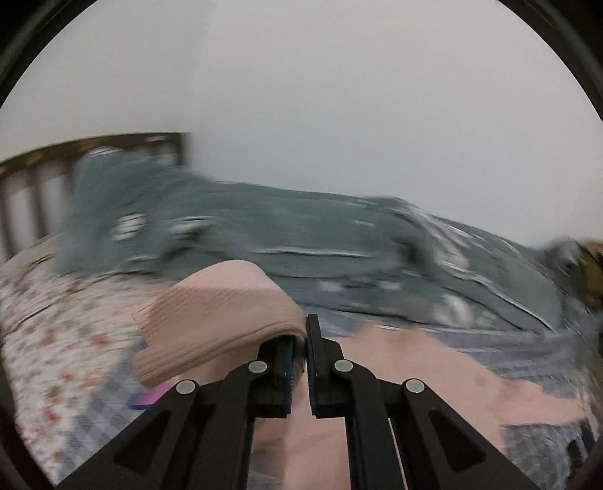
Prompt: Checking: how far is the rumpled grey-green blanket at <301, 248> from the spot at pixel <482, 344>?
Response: roughly 44.0 cm

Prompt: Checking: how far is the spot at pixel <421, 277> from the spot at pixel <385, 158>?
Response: roughly 46.8 cm

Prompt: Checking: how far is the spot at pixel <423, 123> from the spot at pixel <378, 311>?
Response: roughly 64.0 cm

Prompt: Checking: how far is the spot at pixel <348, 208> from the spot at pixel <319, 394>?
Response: roughly 49.8 cm

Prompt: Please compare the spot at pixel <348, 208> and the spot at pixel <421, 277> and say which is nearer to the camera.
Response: the spot at pixel <421, 277>

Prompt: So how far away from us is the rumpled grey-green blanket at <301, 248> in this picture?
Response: roughly 44.4 cm

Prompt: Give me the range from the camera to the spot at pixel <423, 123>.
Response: roughly 59.2 cm

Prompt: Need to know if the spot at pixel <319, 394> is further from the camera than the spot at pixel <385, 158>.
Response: no

